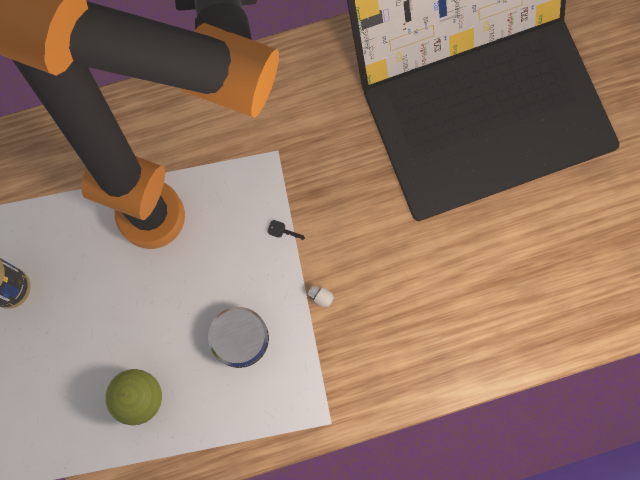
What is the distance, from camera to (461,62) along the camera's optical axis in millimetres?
1491

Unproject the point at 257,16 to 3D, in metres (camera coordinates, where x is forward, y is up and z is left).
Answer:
(2.202, 0.504, 0.141)

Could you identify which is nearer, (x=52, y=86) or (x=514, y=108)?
(x=52, y=86)

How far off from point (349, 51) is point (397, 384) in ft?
1.693

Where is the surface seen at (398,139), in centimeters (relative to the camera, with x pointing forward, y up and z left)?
(146.7, 15.1, -11.8)

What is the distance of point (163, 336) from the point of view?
4.671 ft

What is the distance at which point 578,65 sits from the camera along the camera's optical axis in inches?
58.46

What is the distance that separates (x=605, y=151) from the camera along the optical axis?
1.454 metres

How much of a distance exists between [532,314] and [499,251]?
0.103 meters

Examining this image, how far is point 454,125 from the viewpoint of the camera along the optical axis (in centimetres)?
146.9

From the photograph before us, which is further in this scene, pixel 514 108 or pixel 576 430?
pixel 576 430

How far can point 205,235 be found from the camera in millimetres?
1455

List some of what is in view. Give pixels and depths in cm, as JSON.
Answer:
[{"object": "can", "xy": [238, 337], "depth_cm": 138.5}, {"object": "laptop", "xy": [475, 95], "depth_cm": 147.8}]

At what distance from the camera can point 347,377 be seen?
140.4 cm

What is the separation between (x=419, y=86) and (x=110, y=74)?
0.943 metres

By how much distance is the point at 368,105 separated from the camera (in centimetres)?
148.9

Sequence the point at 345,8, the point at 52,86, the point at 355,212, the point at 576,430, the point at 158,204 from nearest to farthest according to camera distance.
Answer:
the point at 52,86, the point at 158,204, the point at 355,212, the point at 576,430, the point at 345,8

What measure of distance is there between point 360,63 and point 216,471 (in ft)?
2.050
